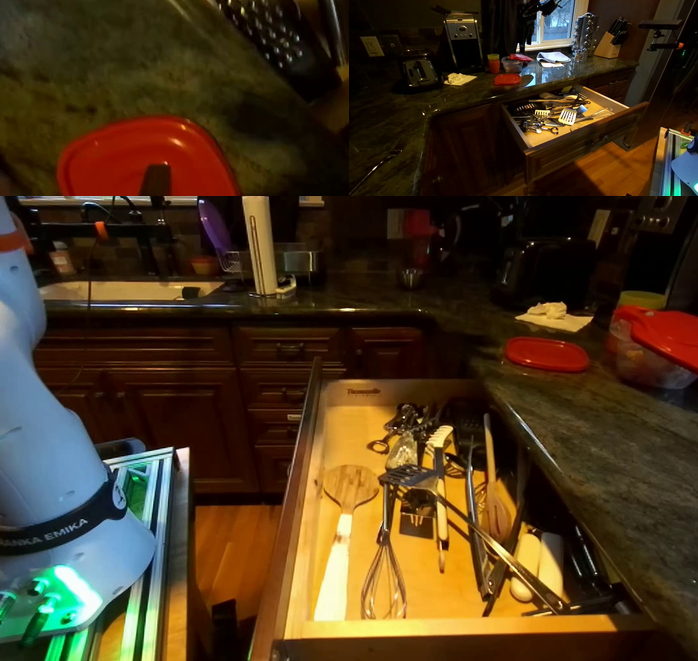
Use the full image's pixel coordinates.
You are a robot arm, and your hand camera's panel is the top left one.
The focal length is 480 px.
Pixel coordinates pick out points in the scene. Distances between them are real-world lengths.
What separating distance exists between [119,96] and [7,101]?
105mm

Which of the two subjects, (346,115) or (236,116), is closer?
(236,116)

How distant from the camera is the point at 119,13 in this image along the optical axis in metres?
0.37

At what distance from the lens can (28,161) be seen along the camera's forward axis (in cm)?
45.2

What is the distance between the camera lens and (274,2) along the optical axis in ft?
1.51

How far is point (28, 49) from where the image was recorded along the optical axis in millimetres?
405

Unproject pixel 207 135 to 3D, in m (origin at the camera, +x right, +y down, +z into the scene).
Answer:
(0.027, 0.031, 0.389)

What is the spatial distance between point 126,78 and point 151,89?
0.02m

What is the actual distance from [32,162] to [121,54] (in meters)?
0.14

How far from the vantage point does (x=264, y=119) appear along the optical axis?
0.38 m

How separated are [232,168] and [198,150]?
1.35 inches

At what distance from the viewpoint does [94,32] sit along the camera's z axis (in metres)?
0.38

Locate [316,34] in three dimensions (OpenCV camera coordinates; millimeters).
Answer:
(144, -64, 488)

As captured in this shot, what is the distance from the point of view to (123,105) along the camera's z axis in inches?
15.88

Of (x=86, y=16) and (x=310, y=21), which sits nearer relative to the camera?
(x=86, y=16)

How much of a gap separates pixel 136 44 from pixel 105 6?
3.6cm

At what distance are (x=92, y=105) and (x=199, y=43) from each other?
10.9 centimetres

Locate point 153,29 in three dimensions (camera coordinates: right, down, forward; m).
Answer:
(-0.015, -0.052, 0.370)

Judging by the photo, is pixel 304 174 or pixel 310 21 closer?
pixel 304 174

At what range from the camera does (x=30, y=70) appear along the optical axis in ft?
1.35

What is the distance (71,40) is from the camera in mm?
391
